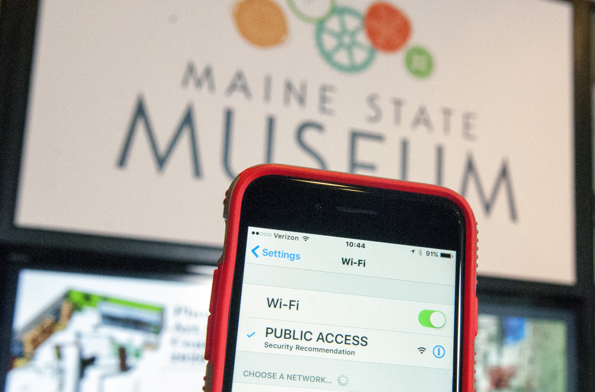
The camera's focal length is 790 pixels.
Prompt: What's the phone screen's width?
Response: 6.0 cm

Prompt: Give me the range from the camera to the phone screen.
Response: 21.5 cm

